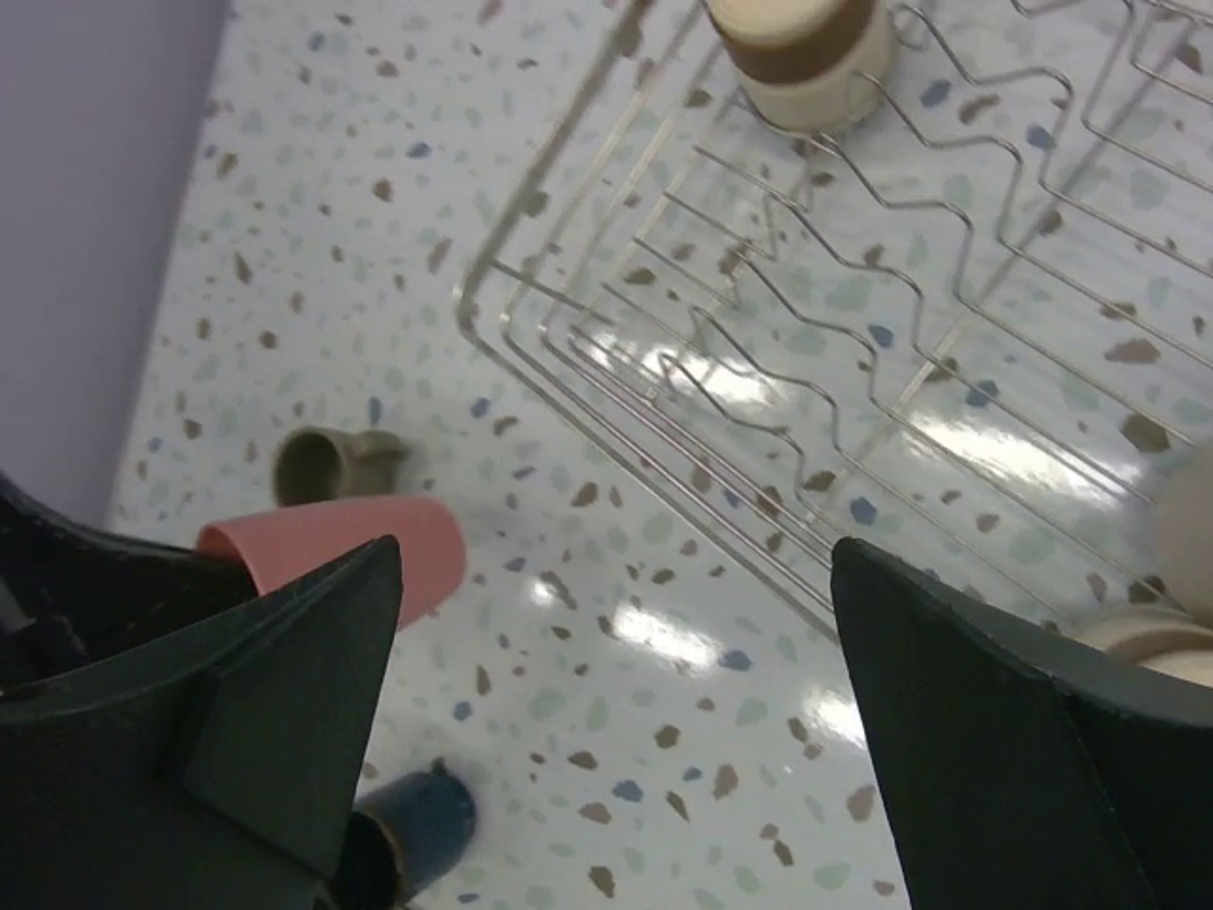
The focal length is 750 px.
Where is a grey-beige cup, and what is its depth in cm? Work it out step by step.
Location: (323, 463)
Edges: (273, 466), (397, 466)
Span in pixels = 397 - 273 = 124 px
Physical span: about 7.9 cm
Depth = focal length * physical span / span in pixels = 750 * 7.9 / 124 = 47.8 cm
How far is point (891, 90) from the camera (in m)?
0.39
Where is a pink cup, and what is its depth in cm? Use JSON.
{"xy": [279, 545], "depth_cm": 29.6}
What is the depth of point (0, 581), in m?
0.26
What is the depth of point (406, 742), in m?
0.50
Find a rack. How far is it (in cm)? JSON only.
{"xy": [912, 330], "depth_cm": 37.8}
